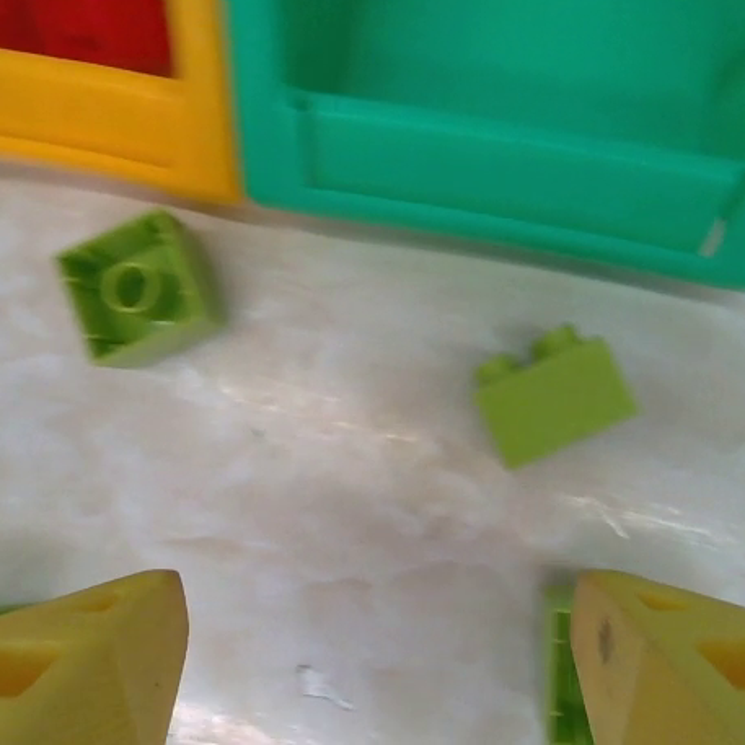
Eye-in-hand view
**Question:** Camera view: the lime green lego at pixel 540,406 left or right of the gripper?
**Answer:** Easy: right.

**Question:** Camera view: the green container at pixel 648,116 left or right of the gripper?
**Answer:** Easy: right.

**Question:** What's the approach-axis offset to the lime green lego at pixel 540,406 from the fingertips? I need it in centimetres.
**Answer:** Something like 5.3 cm.

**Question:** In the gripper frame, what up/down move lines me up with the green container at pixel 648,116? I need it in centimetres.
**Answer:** Move the gripper 5.7 cm up.

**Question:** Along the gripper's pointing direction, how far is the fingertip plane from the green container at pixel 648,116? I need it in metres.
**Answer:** Around 0.113 m to go.

